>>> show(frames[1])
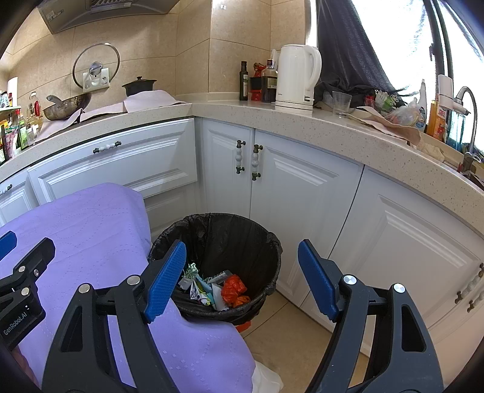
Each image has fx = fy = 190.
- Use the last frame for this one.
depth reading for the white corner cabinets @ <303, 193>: 48.5 centimetres.
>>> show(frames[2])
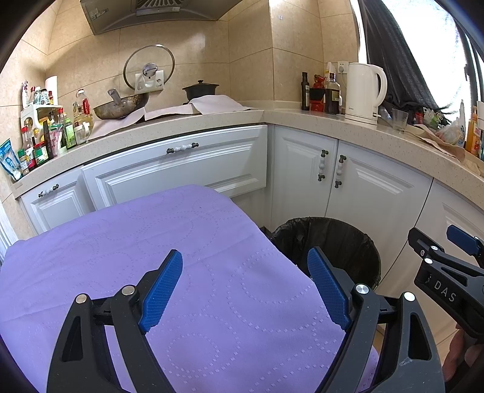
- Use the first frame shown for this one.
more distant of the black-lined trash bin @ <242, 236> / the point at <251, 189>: The point at <251, 189>.
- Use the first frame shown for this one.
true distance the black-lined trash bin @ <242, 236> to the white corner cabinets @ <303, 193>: 19.6 centimetres.
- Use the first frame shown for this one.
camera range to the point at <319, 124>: 34.8 centimetres.
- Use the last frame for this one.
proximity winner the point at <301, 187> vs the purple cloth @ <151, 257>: The purple cloth @ <151, 257>.
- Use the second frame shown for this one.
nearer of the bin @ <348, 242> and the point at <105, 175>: The bin @ <348, 242>.
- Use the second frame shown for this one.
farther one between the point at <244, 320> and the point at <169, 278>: The point at <244, 320>.
